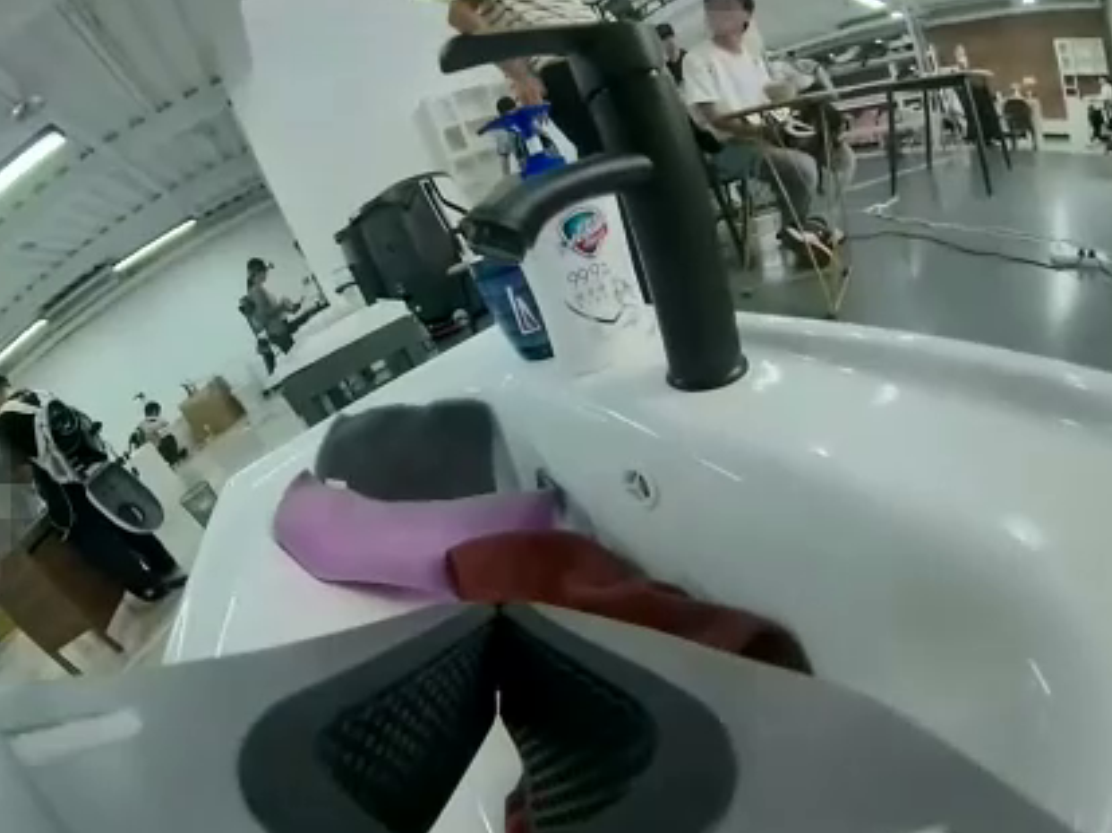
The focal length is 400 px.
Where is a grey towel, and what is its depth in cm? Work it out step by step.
Location: (401, 452)
Endpoints: (317, 456), (497, 447)
Apparent size = √((497 − 317)² + (456 − 447)²) = 180 px
True size ≈ 15.2 cm
Depth = focal length × true size ÷ apparent size = 400 × 15.2 ÷ 180 = 33.8 cm
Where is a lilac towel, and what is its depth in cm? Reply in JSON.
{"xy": [347, 538], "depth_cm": 26.4}
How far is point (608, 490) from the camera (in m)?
0.236
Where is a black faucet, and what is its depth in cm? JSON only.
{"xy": [651, 165], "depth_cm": 15.2}
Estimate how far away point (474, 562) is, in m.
0.237
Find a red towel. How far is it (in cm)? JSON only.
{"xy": [514, 568], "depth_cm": 23.3}
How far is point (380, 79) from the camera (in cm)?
300.0
